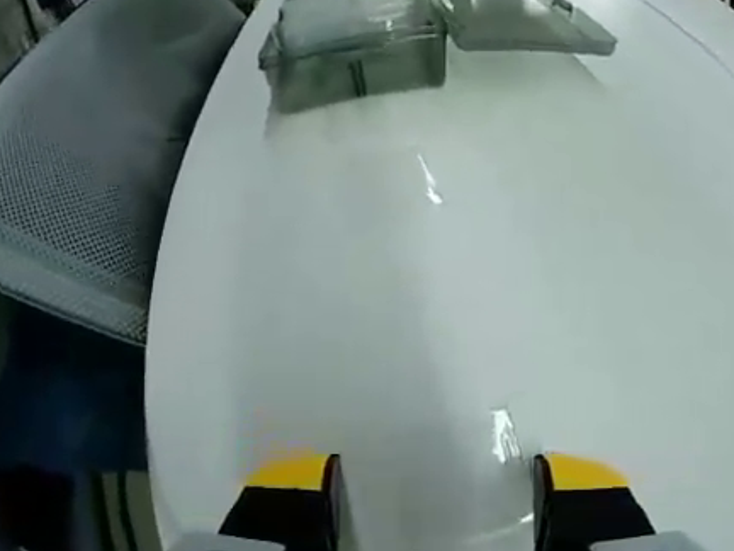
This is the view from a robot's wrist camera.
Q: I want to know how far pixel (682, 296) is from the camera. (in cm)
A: around 12.0 centimeters
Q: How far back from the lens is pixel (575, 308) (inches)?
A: around 5.1 inches
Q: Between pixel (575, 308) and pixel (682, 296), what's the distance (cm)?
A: around 6.2 centimeters
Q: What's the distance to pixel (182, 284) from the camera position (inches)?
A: around 6.9 inches
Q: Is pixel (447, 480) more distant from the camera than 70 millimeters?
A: yes
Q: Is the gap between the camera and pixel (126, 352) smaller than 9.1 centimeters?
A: no
